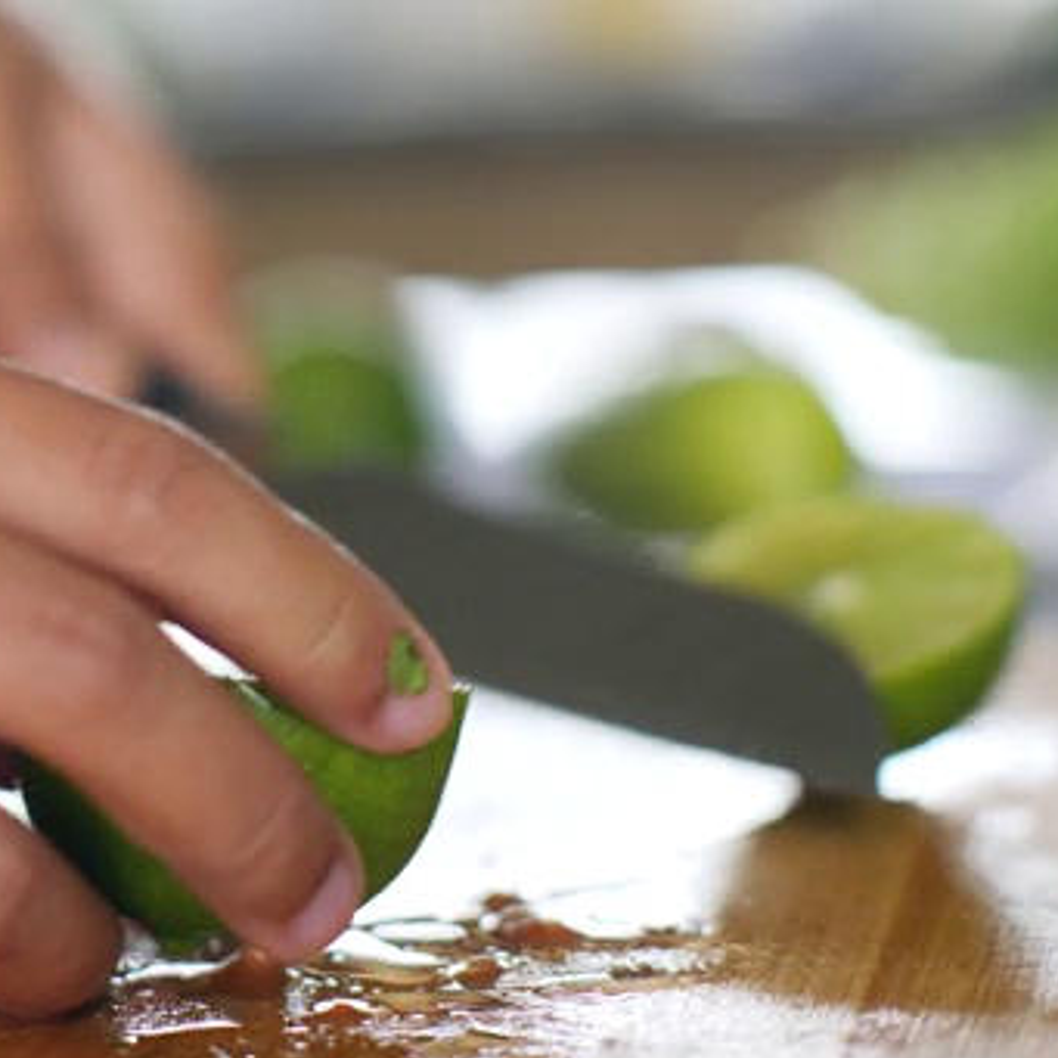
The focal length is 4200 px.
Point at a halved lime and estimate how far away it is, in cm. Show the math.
Location: (327, 764)
Edge pixels: (66, 857), (448, 771)
Size in the image = √((448 − 66)² + (857 − 771)²) = 392 px
Actual size ≈ 4.9 cm
Depth = focal length × actual size ÷ size in the image = 4200 × 4.9 ÷ 392 = 52.5 cm
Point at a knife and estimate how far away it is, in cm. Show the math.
Location: (584, 622)
Edge pixels: (144, 398), (888, 752)
Size in the image = √((888 − 144)² + (752 − 398)²) = 824 px
Actual size ≈ 12.6 cm
Depth = focal length × actual size ÷ size in the image = 4200 × 12.6 ÷ 824 = 64.2 cm
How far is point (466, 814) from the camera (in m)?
0.64
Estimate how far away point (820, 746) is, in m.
0.61
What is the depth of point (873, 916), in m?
0.57
